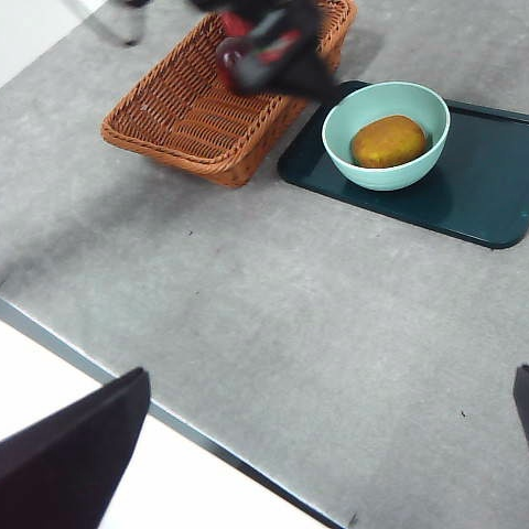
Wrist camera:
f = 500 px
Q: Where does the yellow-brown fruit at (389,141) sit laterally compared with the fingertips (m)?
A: 0.054 metres right.
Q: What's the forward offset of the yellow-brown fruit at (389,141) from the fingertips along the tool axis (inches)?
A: ~14.7 inches.
